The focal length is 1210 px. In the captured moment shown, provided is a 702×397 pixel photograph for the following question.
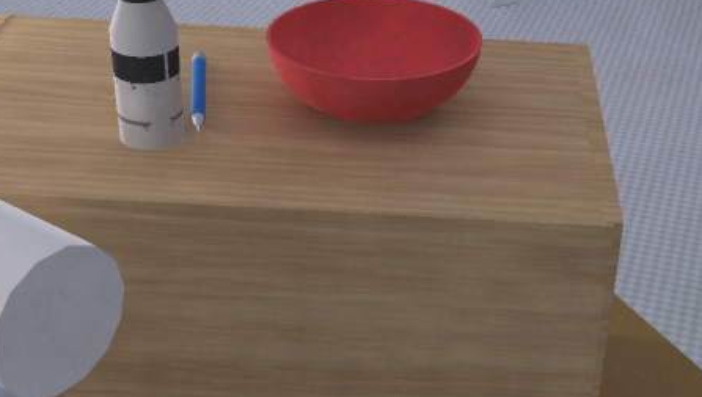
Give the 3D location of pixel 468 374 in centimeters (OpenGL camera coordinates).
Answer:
(8.2, -12.2, -83.4)

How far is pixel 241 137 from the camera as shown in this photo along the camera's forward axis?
0.864 metres

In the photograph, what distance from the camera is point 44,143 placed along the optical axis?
0.853m

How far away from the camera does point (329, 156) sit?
84.1 cm

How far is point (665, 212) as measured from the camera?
264.9cm

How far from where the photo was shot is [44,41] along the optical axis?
1.007 meters

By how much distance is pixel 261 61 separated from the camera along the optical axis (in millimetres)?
977

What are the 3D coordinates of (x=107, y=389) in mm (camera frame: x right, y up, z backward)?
(-173, -136, -869)

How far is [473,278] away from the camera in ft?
2.604

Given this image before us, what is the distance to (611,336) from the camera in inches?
45.63

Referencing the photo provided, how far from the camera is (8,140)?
85.7 centimetres

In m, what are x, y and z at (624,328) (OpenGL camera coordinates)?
(0.268, -0.128, -1.170)
